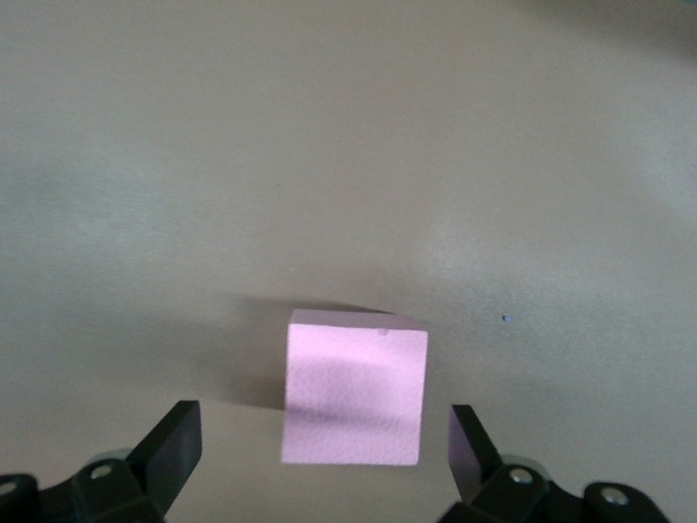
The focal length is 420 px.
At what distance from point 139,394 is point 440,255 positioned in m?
0.19

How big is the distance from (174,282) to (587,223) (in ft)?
0.81

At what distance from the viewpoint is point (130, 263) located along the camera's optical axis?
0.754ft

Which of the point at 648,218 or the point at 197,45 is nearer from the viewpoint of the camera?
the point at 197,45

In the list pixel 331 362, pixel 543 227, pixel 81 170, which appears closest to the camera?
pixel 331 362

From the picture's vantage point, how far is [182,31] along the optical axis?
231 millimetres

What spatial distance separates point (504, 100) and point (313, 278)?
15.5 centimetres

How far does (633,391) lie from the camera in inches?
10.35

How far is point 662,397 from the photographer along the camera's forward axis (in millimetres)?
265

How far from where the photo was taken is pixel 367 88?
24.2 cm

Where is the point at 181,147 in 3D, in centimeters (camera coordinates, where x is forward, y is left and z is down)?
(23.2, 9.4, -6.5)

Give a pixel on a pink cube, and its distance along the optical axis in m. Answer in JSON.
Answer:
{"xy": [355, 386], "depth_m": 0.176}

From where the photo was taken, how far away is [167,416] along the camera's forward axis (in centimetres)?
13.4

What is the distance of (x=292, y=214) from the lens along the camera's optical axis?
0.783 feet

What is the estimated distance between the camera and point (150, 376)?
23.2cm

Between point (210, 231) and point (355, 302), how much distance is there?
90 millimetres

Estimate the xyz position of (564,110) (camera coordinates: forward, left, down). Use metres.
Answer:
(0.255, -0.129, -0.095)

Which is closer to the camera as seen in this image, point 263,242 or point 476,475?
point 476,475
